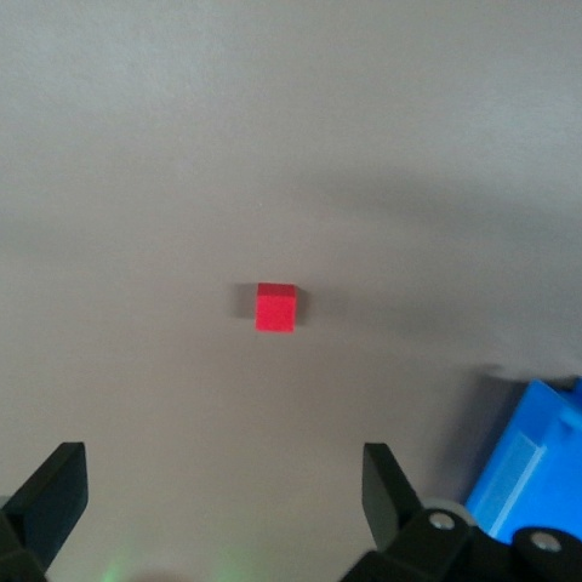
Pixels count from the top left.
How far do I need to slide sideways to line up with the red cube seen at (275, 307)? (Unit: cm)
2.8 cm to the right or so.

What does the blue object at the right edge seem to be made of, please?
Seemingly plastic

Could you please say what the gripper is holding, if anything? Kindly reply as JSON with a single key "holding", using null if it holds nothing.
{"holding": null}

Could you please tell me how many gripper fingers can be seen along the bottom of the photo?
Two fingers

